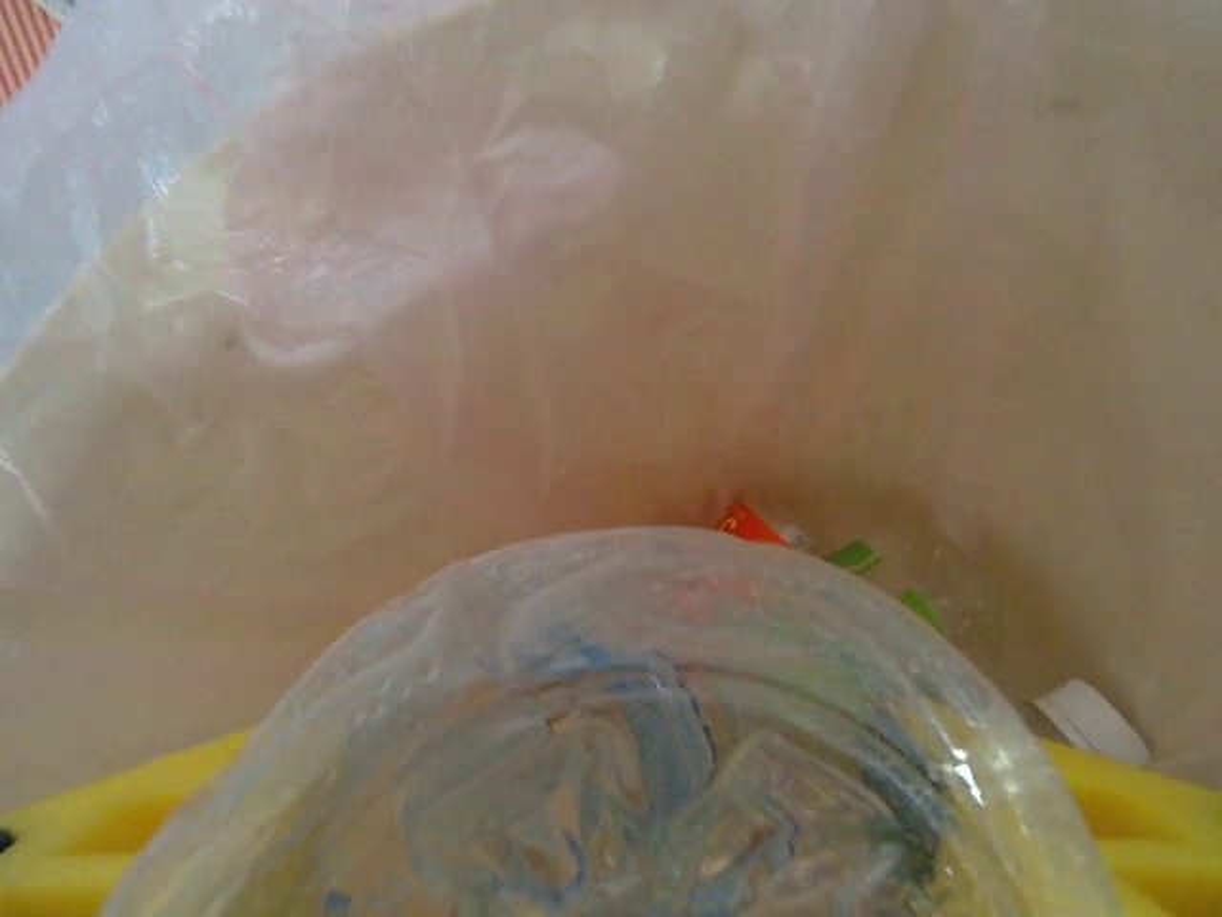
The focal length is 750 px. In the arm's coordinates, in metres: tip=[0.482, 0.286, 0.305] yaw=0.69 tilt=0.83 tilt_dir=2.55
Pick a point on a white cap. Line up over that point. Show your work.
White cap: pixel (1089, 719)
Where the gripper would land: (614, 744)
Gap right in the image ≈ 0.094 m
Gap up in the image ≈ 0.001 m
Image right, in the arm's axes = (cos(yaw), sin(yaw)) = (cos(0.69), sin(0.69)) = (0.771, 0.637)
Image up, in the arm's axes = (-sin(yaw), cos(yaw)) = (-0.637, 0.771)
Move = gap right * image right + gap up * image up = 0.094 * (0.771, 0.637) + 0.001 * (-0.637, 0.771) = (0.072, 0.061) m
New position = tip + move = (0.482, 0.286) + (0.072, 0.061) = (0.554, 0.347) m
Length of the move = sqrt(0.072^2 + 0.061^2) = 0.094 m
Lined up to begin with (within 0.02 m)? 0.094 >= 0.02, so no
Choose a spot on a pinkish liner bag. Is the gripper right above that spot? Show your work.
Pinkish liner bag: pixel (571, 289)
Where the gripper would land: (614, 744)
Gap right in the image ≈ -0.024 m
Gap up in the image ≈ 0.097 m
Image right, in the arm's axes = (cos(yaw), sin(yaw)) = (cos(0.69), sin(0.69)) = (0.771, 0.637)
Image up, in the arm's axes = (-sin(yaw), cos(yaw)) = (-0.637, 0.771)
Move = gap right * image right + gap up * image up = -0.024 * (0.771, 0.637) + 0.097 * (-0.637, 0.771) = (-0.080, 0.059) m
New position = tip + move = (0.482, 0.286) + (-0.080, 0.059) = (0.402, 0.345) m
Length of the move = sqrt((-0.080)^2 + 0.059^2) = 0.099 m
Lined up (within 0.02 m)? 0.099 >= 0.02, so no
